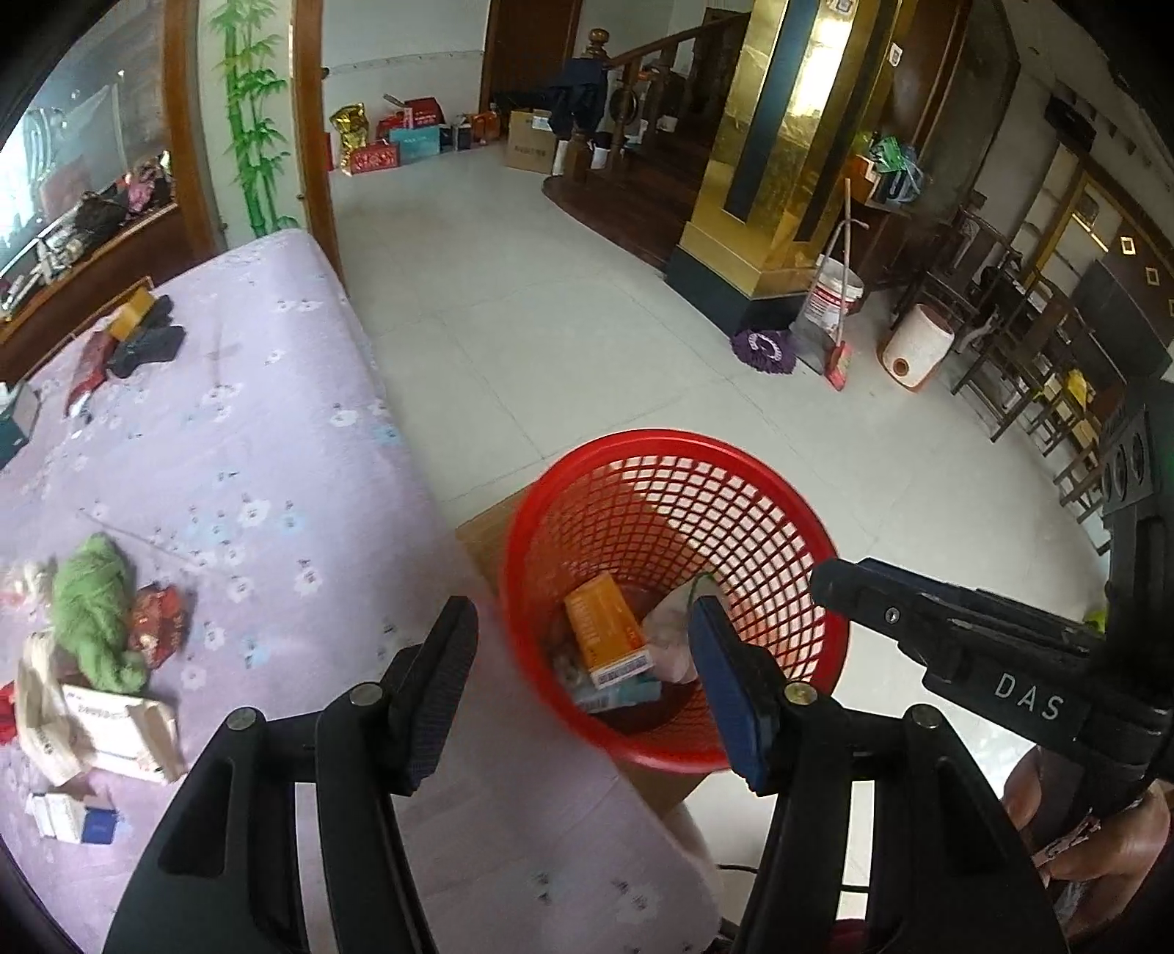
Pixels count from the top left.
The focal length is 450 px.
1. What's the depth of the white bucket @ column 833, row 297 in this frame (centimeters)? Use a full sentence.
From the lens, the white bucket @ column 833, row 297 is about 169.0 centimeters away.
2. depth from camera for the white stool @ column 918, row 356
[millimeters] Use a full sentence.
Relative to the camera, the white stool @ column 918, row 356 sits at a depth of 1736 millimeters.
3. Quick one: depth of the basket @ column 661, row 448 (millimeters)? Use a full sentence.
The camera sees the basket @ column 661, row 448 at a depth of 294 millimeters.
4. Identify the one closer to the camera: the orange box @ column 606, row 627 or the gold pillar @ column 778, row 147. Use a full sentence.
In the comparison between the orange box @ column 606, row 627 and the gold pillar @ column 778, row 147, the closer to the camera is the orange box.
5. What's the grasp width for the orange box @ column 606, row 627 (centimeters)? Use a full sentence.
The orange box @ column 606, row 627 is approximately 4.9 centimeters in width.
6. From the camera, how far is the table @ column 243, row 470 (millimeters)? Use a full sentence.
The camera sees the table @ column 243, row 470 at a depth of 263 millimeters.
